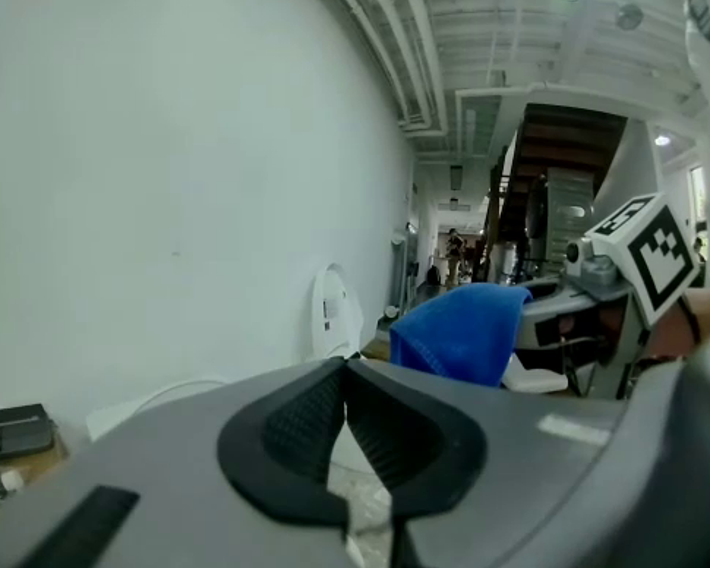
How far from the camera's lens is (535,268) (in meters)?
1.860

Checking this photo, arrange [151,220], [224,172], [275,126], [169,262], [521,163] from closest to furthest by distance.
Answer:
[151,220], [169,262], [224,172], [275,126], [521,163]

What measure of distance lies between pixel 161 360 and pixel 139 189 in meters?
0.470

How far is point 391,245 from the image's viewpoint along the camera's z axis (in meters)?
2.354

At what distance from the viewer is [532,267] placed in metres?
1.946

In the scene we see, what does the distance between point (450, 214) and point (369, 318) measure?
2.895m

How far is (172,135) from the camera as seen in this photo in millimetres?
386

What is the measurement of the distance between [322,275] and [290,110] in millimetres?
771

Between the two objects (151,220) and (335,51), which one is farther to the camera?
(335,51)

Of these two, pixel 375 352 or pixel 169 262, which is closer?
pixel 169 262

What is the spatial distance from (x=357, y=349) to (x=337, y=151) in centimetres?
116.6

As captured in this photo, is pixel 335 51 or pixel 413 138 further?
pixel 413 138

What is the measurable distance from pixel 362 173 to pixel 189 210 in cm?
123.4

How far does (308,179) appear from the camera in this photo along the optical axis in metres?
0.939

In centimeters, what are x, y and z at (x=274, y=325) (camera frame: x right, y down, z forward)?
(-34.2, 18.6, 91.6)

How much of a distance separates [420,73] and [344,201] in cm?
138.8

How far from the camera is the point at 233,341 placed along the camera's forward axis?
729 mm

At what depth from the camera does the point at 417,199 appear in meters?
3.292

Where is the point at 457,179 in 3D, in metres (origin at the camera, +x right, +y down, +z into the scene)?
(1.852, -1.798, 3.472)

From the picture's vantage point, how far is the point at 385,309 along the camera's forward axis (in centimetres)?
247.8

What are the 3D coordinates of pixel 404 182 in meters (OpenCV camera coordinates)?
(0.624, -1.223, 2.482)

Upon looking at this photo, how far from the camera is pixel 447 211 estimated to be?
384.5 cm

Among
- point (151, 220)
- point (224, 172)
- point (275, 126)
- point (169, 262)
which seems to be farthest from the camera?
point (275, 126)
